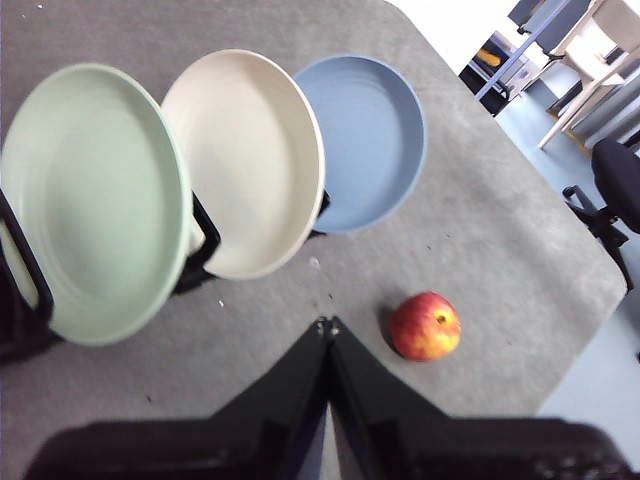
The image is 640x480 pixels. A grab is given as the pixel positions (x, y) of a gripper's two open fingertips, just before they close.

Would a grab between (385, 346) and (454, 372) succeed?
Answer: No

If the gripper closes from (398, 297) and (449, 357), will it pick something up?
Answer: Yes

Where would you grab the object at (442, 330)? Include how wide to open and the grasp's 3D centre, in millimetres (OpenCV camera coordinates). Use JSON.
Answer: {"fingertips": [[400, 294], [446, 363]], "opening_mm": 90, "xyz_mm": [108, 99, 513]}

